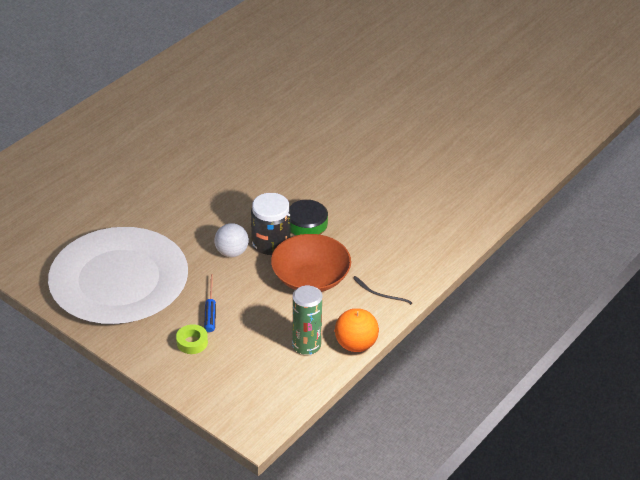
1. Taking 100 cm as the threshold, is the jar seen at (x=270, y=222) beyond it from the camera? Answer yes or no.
yes
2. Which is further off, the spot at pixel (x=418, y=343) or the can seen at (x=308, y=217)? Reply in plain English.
The spot at pixel (x=418, y=343), I'd say.
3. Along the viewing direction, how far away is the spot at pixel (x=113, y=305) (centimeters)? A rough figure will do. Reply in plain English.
It's about 245 cm away.
